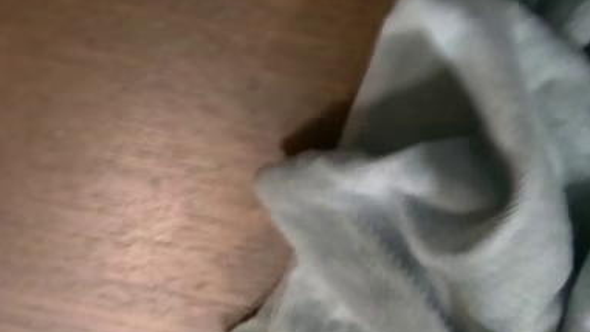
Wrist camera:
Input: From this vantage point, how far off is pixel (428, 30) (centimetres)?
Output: Pixel (428, 30) appears at a camera distance of 8.5cm.
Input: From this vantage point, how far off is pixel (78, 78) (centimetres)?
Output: Pixel (78, 78) appears at a camera distance of 12.4cm.
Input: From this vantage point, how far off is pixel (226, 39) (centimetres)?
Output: Pixel (226, 39) appears at a camera distance of 10.7cm.
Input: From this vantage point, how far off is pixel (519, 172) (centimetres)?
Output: Pixel (519, 172) appears at a camera distance of 8.3cm.
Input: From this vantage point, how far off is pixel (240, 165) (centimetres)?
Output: Pixel (240, 165) appears at a camera distance of 12.2cm.
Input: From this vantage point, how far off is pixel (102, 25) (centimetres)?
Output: Pixel (102, 25) appears at a camera distance of 11.5cm.
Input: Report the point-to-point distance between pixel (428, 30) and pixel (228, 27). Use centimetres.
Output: The real-world distance between pixel (428, 30) and pixel (228, 27) is approximately 4.1cm.
